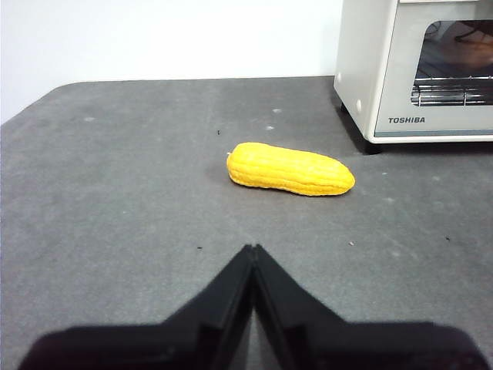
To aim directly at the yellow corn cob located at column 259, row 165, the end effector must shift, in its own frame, down.
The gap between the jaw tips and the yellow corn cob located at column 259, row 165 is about 24.2cm.
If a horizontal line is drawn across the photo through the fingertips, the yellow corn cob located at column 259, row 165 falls above it.
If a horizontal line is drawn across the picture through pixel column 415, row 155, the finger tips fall below it.
